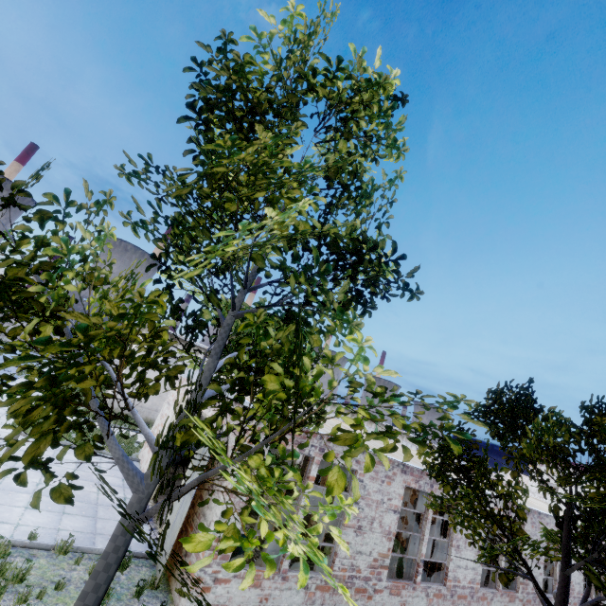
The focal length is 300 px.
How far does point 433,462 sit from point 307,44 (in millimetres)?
8942

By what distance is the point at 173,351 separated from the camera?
3658 mm

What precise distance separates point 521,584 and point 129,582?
60.2 ft

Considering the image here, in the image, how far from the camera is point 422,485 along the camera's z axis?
39.9 feet

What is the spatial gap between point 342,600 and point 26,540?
9.17m

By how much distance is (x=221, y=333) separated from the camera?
459 cm

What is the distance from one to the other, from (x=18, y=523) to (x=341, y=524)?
31.0 ft

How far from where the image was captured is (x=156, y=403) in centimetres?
2716

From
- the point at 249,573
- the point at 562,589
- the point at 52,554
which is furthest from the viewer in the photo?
the point at 52,554

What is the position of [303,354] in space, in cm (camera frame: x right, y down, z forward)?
(1, 60, 352)

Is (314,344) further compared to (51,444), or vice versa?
(314,344)

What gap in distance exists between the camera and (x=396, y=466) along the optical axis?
37.8ft

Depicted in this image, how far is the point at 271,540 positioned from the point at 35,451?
7.42 feet

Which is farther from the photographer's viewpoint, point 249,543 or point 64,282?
point 64,282

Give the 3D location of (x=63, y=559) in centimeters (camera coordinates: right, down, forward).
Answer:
(-616, 660, 780)

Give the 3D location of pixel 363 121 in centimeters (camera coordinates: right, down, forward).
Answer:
(103, -311, 520)

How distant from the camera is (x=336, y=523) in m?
18.9

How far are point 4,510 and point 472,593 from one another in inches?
700

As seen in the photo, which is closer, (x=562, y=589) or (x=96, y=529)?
(x=562, y=589)

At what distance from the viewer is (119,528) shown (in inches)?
140

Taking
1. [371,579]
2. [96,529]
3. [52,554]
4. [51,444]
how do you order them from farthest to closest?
[371,579] > [96,529] > [52,554] > [51,444]

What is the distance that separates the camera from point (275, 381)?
3.11 metres

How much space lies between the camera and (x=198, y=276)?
391 cm
